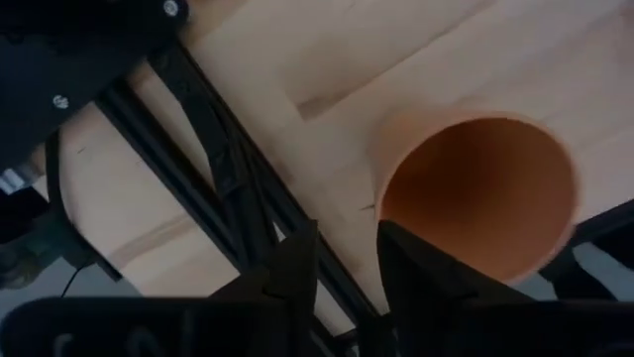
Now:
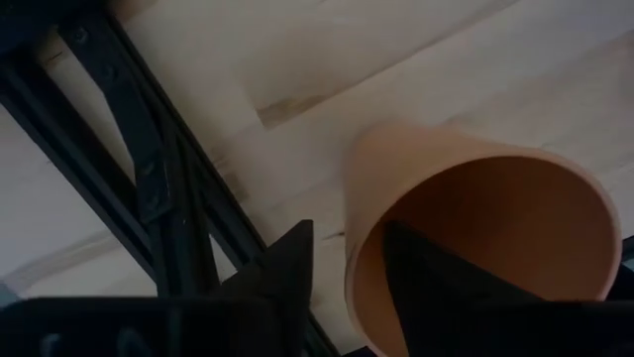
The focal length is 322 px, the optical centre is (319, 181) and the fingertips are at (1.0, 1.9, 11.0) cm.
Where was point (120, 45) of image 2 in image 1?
[189, 65]
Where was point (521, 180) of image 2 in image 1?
[509, 144]
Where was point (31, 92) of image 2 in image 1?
[127, 109]
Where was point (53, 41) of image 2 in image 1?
[140, 68]
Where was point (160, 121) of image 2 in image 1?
[224, 121]
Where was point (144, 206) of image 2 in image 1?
[219, 185]
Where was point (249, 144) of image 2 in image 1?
[291, 135]
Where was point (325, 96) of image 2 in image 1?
[351, 89]
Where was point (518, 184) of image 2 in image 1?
[507, 148]
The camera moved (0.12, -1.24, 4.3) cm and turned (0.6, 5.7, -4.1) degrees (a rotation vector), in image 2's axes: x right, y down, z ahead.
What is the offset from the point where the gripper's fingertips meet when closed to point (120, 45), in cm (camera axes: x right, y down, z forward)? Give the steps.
Same point in image 1: (189, 65)
Lens distortion: small
With the camera's turn undone = (189, 65) rotated by (-0.6, -5.7, 4.1) degrees = (160, 53)
Shift in x = 160 - 120 = 40 px
Pixels from centre = 160 - 319 = -159 px
Depth = (focal length * move right - pixels from centre * move ahead) / shift = (322 * 0.12 - (-159) * 4.3) / 40 = (38.64 - (-683.7)) / 40 = 722.34 / 40 = 18.1 cm
Right of the camera ≈ -11.3 cm
Down from the camera ≈ -7.8 cm
From the fingertips = (right, down, depth) - fingertips = (-11.3, -7.8, 18.1) - (1.0, 1.9, 11.0) = (-12.3, -9.7, 7.1) cm
Between the fingers? no
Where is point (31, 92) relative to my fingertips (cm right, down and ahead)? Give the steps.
Same point in image 1: (127, 109)
Lens distortion: small
With the camera's turn undone = (127, 109) rotated by (-0.6, -5.7, 4.1) degrees = (87, 92)
Shift in x = 87 - 31 = 56 px
Pixels from centre = 87 - 319 = -232 px
Depth = (focal length * move right - pixels from centre * move ahead) / shift = (322 * 0.12 - (-232) * 4.3) / 56 = (38.64 - (-997.6)) / 56 = 1036.24 / 56 = 18.5 cm
Right of the camera ≈ -16.8 cm
Down from the camera ≈ -5.2 cm
From the fingertips = (right, down, depth) - fingertips = (-16.8, -5.2, 18.5) - (1.0, 1.9, 11.0) = (-17.8, -7.1, 7.5) cm
Between the fingers? no
